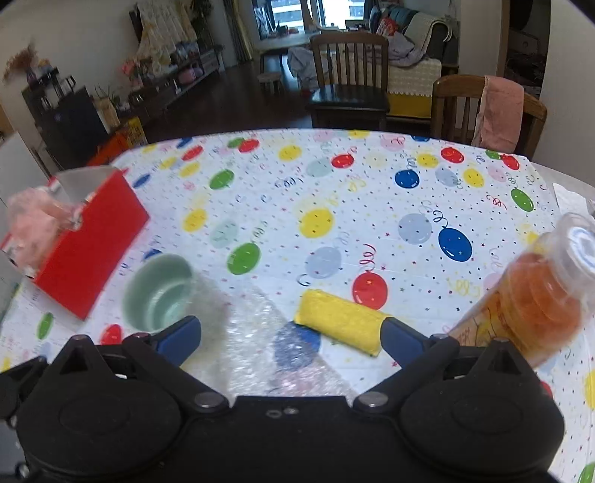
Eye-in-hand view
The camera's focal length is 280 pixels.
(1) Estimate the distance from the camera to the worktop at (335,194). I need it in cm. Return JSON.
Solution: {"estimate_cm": 36.9}
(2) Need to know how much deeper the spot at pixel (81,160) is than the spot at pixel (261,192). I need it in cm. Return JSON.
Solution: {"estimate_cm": 131.7}
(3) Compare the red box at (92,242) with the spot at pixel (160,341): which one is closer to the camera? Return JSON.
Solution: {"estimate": "spot at pixel (160,341)"}
